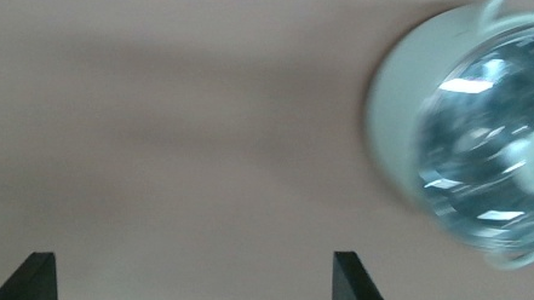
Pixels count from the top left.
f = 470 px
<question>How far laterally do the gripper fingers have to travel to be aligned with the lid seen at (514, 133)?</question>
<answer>right by 28.4 cm</answer>
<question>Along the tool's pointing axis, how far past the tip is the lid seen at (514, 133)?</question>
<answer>27.8 cm</answer>
